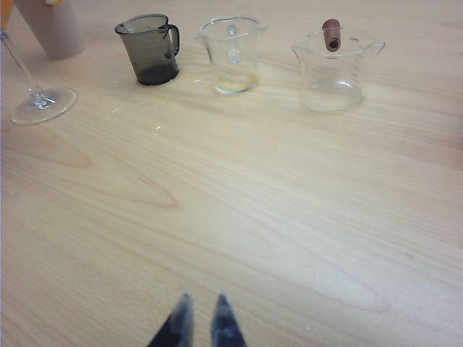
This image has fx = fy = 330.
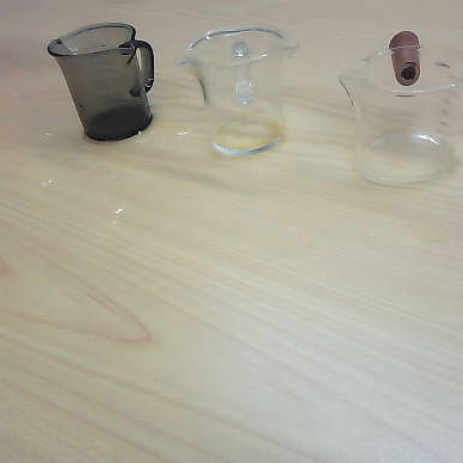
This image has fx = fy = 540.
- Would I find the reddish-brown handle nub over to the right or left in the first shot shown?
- right
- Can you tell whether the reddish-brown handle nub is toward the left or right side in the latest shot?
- right
